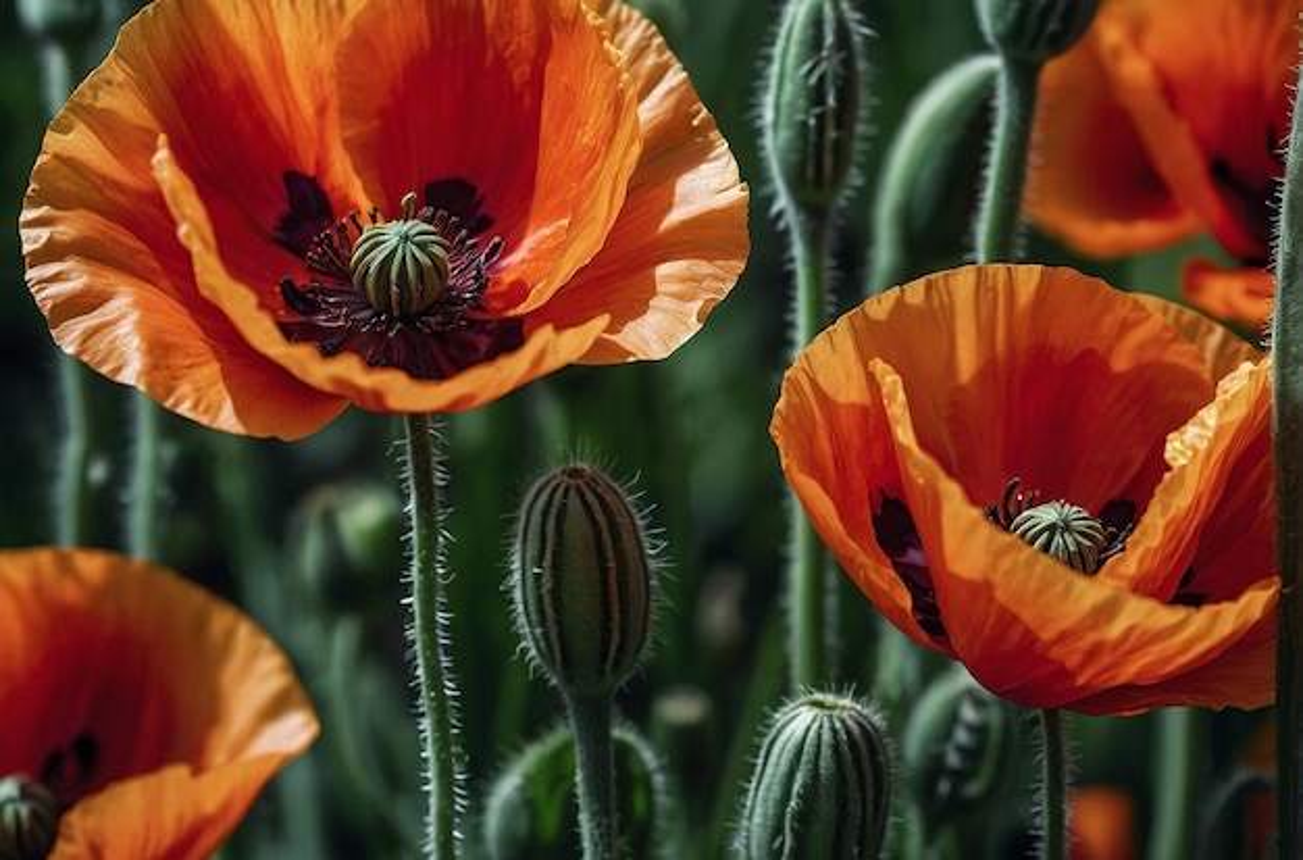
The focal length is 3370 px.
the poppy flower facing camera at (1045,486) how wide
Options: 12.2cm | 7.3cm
7.3cm
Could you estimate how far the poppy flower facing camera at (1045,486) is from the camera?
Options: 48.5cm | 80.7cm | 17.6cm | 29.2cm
48.5cm
